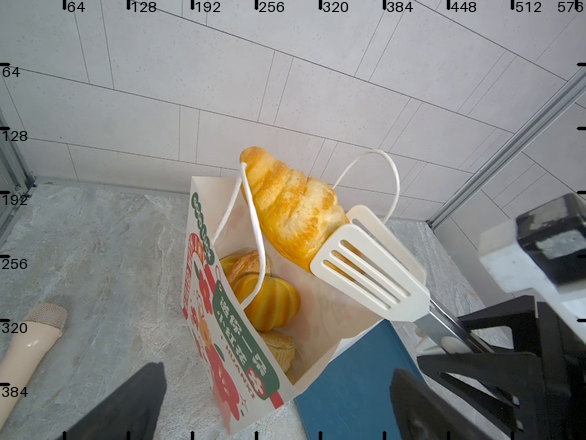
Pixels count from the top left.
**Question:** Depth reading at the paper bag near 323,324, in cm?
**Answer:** 30.6 cm

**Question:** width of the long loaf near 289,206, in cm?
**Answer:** 4.6 cm

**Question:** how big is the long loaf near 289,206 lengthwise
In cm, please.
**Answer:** 7.1 cm

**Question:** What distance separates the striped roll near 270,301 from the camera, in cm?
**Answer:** 31.1 cm

